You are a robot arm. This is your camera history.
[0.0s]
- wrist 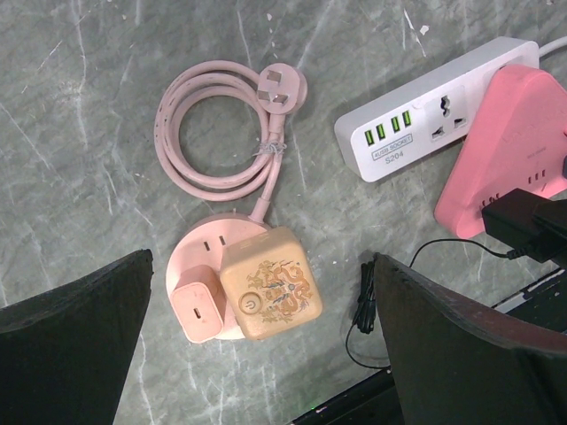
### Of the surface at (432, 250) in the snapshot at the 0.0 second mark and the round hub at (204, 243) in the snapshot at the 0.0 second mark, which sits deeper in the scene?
My answer is the surface at (432, 250) in the snapshot at the 0.0 second mark.

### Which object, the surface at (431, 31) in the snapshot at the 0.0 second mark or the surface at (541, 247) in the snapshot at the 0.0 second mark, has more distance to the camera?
The surface at (431, 31) in the snapshot at the 0.0 second mark, by depth.

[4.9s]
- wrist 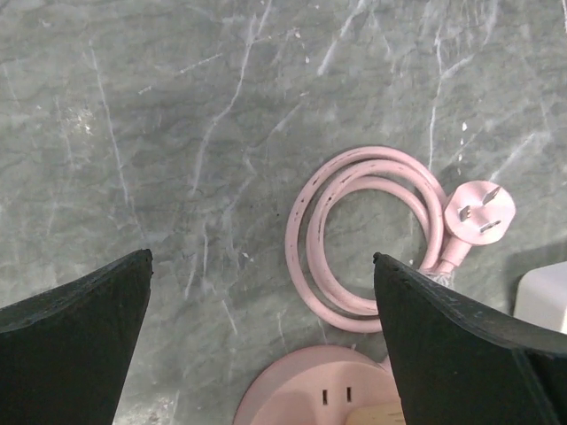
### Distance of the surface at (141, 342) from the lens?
That's 7.8 inches.

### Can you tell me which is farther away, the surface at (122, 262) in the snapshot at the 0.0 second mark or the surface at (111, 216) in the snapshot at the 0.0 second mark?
That would be the surface at (111, 216) in the snapshot at the 0.0 second mark.

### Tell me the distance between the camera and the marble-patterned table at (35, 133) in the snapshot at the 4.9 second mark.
Depth: 7.6 inches.

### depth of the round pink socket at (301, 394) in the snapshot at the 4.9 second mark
Estimated at 7.3 inches.

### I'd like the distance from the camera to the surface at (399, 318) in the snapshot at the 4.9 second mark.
I'd estimate 4.6 inches.

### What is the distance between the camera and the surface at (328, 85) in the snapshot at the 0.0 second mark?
The depth is 12.4 inches.

